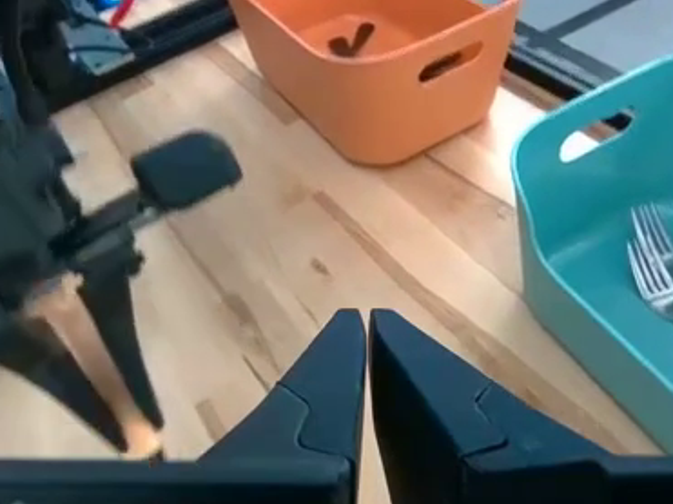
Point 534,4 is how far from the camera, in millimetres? 2252 millimetres.
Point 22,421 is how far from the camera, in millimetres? 393 millimetres.
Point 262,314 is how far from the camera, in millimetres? 425 millimetres.
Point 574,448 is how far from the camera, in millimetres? 62 millimetres.
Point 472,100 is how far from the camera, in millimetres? 489 millimetres.
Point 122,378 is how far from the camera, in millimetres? 247 millimetres.
